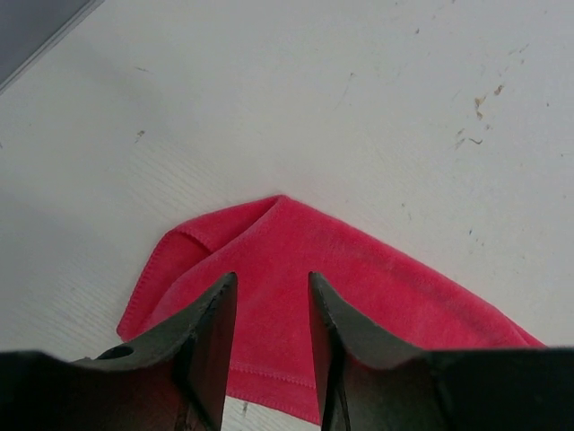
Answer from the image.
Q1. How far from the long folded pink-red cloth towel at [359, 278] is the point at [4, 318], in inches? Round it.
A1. 10 inches

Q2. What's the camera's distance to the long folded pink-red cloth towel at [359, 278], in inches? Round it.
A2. 11 inches

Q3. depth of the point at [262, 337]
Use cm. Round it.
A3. 26 centimetres

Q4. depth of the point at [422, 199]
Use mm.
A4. 318 millimetres

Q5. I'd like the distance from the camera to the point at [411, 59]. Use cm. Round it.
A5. 33 centimetres

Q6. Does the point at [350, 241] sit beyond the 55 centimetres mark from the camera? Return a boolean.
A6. False

